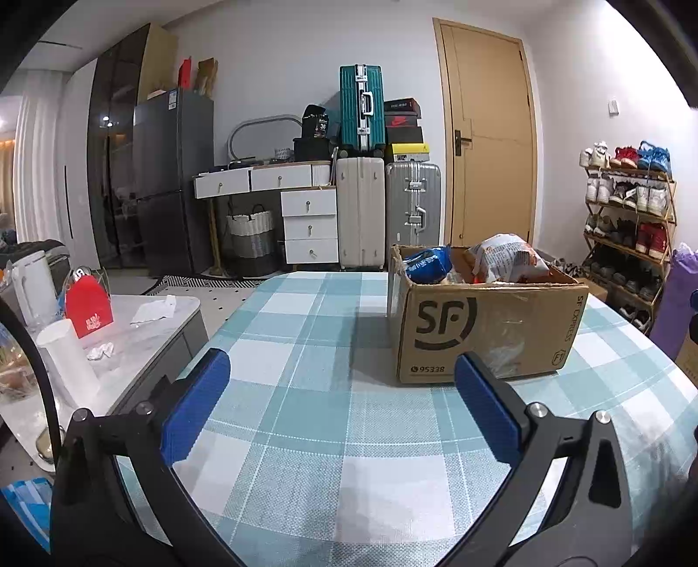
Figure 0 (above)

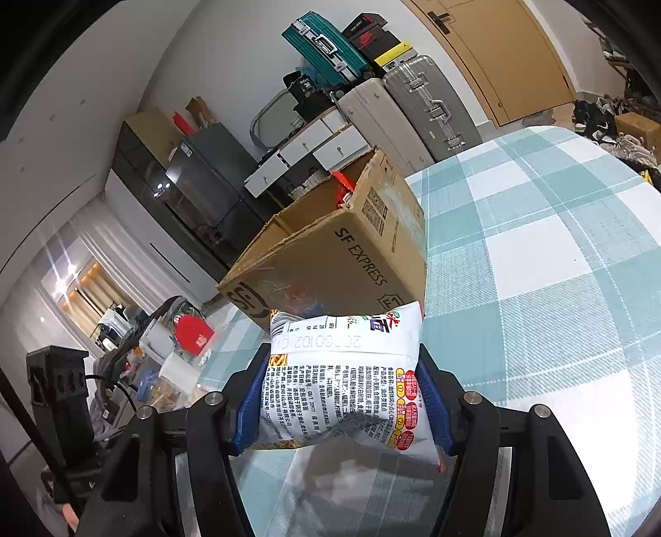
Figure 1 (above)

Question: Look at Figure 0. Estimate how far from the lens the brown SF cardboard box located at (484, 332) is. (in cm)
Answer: approximately 21.0cm

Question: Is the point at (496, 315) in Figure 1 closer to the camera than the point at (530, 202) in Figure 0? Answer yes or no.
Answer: yes

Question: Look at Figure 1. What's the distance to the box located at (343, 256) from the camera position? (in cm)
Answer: approximately 17.3cm

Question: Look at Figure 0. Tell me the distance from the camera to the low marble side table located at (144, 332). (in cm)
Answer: approximately 48.0cm

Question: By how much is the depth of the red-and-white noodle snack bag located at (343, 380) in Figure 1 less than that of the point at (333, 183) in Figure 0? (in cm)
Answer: 155.8cm

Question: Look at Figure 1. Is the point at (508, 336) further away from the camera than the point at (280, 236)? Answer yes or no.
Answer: no

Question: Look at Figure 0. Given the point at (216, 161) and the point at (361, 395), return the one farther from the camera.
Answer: the point at (216, 161)

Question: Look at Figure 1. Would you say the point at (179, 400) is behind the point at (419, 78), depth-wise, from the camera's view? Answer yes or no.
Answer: no

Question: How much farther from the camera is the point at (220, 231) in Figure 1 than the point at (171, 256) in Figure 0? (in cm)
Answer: 46.6cm

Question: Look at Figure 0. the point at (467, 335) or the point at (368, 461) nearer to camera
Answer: the point at (368, 461)

